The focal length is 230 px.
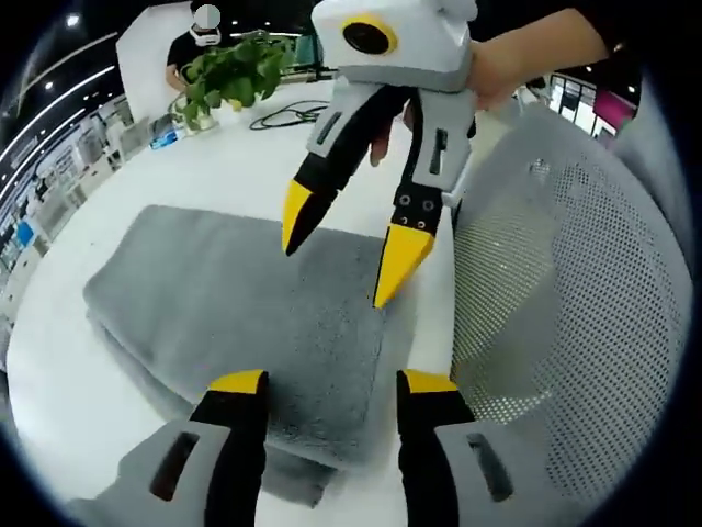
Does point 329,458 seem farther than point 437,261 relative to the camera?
No

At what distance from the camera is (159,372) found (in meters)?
0.118

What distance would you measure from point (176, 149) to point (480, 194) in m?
0.764

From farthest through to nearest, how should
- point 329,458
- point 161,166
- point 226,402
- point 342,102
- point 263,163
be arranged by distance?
point 161,166 > point 263,163 > point 342,102 > point 329,458 > point 226,402

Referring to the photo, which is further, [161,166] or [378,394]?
[161,166]

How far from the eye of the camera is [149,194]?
0.330 metres

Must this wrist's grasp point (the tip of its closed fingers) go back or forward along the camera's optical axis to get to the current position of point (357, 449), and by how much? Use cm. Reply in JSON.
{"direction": "back", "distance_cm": 2.3}

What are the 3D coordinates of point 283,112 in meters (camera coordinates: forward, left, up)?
(0.574, 0.177, 0.464)

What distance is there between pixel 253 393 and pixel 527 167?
26.6cm

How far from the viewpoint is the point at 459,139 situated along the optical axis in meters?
0.095

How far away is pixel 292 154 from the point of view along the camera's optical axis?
351 mm

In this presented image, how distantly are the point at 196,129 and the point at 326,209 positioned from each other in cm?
63.2

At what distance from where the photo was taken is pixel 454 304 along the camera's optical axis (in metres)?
0.168

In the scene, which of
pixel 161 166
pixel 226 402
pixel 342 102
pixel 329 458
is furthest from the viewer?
pixel 161 166

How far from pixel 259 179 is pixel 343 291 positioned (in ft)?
0.759

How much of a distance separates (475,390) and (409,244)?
4.36 inches

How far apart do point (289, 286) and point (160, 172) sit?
51.9 centimetres

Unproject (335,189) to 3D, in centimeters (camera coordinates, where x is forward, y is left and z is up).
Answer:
(14.7, 0.5, 5.0)

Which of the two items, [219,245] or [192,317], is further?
[219,245]

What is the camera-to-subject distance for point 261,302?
159mm

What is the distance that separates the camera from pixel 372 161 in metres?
0.158

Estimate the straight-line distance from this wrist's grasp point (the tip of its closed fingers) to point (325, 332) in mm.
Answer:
23

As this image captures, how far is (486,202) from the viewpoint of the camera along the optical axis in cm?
19.5

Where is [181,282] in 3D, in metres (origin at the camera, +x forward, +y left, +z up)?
(0.170, 0.142, -0.014)

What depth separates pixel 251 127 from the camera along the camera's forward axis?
0.494 meters

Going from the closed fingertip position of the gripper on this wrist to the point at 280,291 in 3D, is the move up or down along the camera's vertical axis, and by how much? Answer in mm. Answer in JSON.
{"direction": "up", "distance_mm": 32}

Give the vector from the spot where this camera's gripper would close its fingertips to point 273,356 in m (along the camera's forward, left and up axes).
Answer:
(0.010, 0.041, -0.006)
